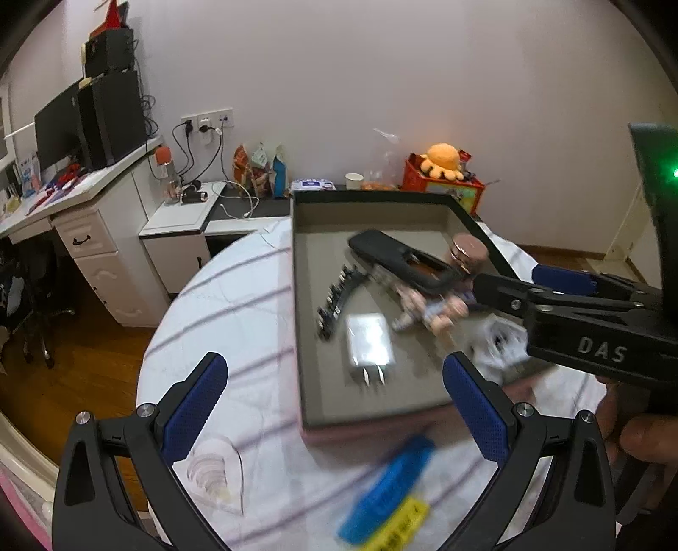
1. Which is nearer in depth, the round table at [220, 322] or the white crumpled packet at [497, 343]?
The white crumpled packet
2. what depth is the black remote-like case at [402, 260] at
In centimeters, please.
Approximately 25 centimetres
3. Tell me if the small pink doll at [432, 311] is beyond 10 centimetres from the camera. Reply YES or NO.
YES
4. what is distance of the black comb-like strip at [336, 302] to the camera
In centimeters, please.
Approximately 26 centimetres
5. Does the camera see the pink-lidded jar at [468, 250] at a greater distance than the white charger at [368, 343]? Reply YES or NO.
YES
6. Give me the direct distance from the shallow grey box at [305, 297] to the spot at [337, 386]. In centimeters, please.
Approximately 10 centimetres
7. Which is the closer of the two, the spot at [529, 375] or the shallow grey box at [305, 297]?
The spot at [529, 375]
